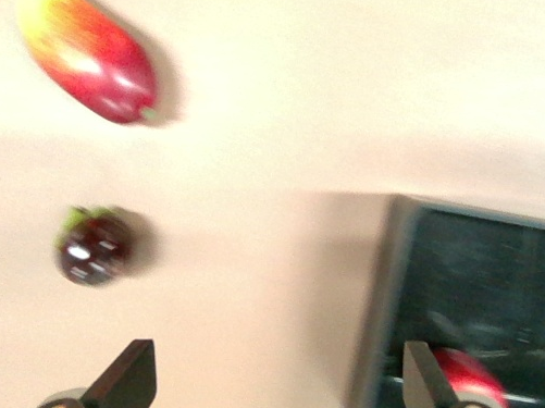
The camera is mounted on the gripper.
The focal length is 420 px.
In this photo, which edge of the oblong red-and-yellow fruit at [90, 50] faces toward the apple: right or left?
right
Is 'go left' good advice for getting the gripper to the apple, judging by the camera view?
no
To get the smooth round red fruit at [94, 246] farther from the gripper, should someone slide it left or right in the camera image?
left
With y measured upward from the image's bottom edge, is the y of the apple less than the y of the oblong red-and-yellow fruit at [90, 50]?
yes
